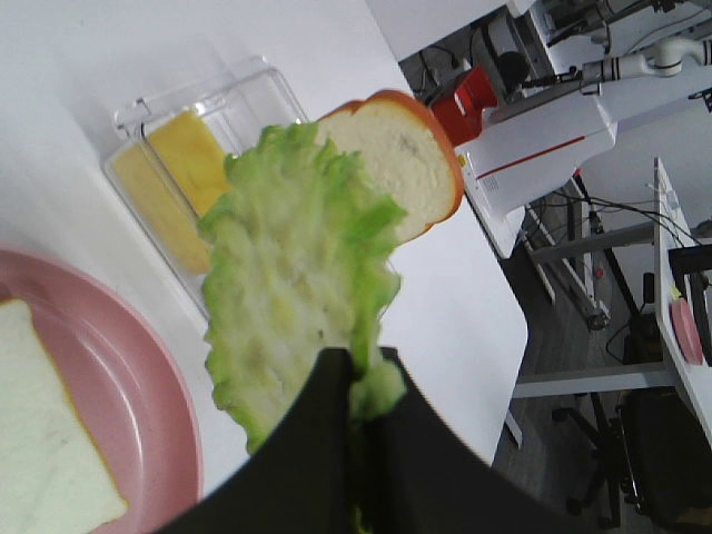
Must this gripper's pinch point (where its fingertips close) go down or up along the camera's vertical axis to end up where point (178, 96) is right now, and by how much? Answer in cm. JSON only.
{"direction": "up", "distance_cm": 11.3}

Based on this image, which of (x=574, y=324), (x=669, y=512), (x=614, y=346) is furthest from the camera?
(x=614, y=346)

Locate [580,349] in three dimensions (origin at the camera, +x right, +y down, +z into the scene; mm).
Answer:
(1268, 601, 3101)

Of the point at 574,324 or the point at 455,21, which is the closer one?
the point at 455,21

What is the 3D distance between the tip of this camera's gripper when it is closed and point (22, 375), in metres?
0.17

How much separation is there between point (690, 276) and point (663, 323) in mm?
554

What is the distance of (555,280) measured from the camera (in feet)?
10.26

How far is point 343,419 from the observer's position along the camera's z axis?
0.09 m

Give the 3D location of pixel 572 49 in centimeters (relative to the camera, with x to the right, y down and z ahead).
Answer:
(111.1, -98.4, 281.9)

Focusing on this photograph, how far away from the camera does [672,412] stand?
7.160 feet

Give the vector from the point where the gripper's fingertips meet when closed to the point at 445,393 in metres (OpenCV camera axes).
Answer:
(0.088, 0.112, 0.406)

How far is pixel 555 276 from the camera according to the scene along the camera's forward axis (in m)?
3.15

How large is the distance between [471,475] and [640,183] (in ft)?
11.55

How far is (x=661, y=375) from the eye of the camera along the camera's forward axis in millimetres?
1732

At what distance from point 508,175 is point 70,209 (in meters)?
1.68

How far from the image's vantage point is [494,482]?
0.229 ft

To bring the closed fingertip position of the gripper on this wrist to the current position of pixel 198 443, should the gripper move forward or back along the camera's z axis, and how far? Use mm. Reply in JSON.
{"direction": "forward", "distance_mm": 154}

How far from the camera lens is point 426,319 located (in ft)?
1.75

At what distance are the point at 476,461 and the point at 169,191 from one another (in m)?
0.25

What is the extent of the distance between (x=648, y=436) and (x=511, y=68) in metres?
1.84

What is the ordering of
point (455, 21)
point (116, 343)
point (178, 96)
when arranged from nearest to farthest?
point (116, 343) → point (178, 96) → point (455, 21)

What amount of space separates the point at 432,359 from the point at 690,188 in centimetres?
311.8

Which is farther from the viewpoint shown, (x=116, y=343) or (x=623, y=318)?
(x=623, y=318)

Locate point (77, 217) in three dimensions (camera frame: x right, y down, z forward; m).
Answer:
(-0.145, -0.013, 0.290)

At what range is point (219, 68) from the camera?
1.319 feet

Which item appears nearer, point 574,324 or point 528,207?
point 528,207

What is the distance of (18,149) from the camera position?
0.908ft
